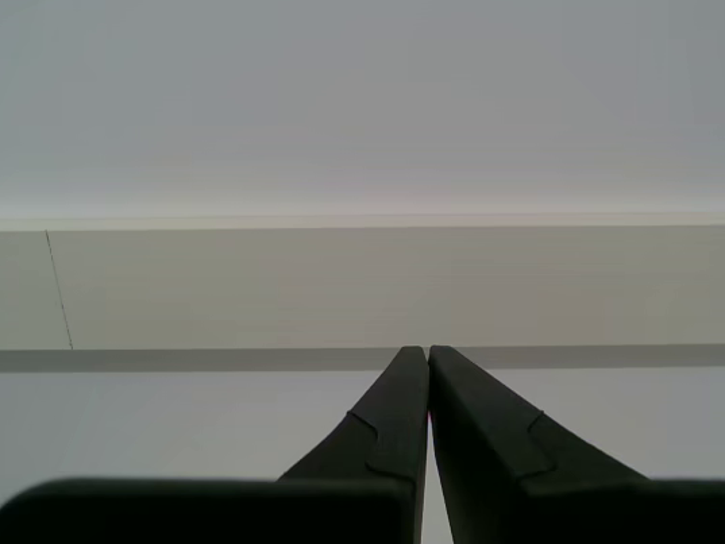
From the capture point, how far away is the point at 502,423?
0.227 feet

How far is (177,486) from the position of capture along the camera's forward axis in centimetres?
3.4

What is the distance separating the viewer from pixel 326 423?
507mm

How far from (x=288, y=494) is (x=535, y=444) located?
0.131 ft

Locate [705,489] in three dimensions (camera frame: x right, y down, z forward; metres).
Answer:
(0.023, 0.015, 0.035)

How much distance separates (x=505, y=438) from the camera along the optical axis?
65 millimetres

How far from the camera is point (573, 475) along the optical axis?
0.057 meters

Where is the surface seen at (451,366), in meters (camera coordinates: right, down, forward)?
(0.016, 0.017, 0.092)

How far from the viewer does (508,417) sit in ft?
0.232

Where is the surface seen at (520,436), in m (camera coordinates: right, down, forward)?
(0.020, 0.021, 0.065)

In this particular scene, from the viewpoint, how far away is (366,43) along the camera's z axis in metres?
0.378

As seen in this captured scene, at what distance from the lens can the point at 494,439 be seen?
0.212ft

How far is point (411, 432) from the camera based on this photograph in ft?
0.218
